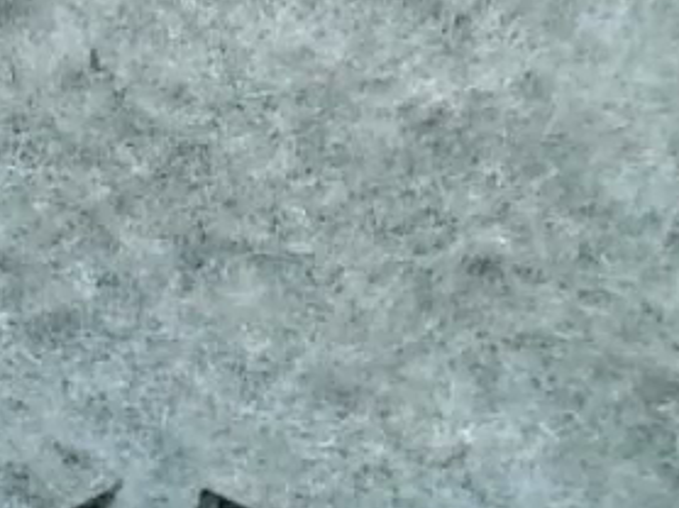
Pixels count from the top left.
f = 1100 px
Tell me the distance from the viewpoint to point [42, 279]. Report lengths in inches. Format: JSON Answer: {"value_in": 5.5}
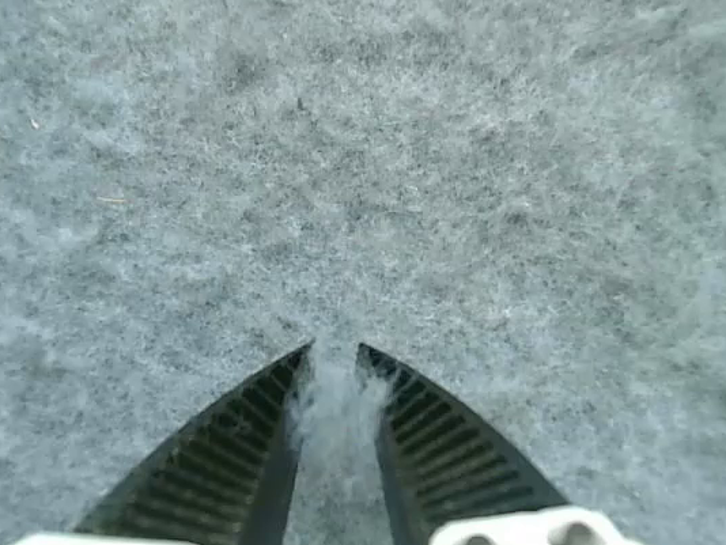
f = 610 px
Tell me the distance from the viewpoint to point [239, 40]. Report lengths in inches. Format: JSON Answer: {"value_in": 5.8}
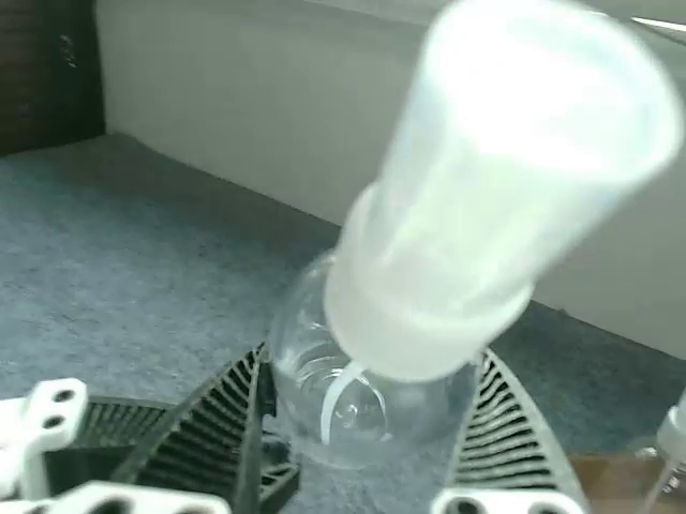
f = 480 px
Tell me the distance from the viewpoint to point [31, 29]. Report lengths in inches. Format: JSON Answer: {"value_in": 22.8}
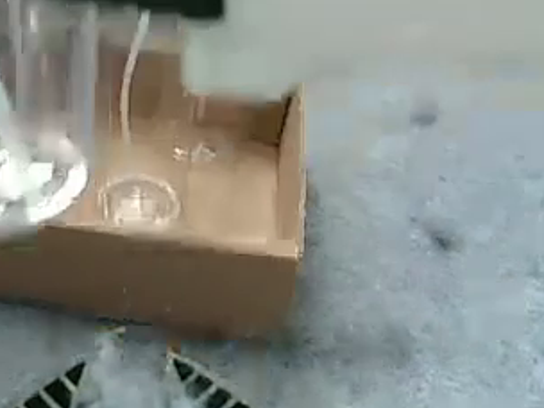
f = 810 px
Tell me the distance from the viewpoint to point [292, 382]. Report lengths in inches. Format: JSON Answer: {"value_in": 12.4}
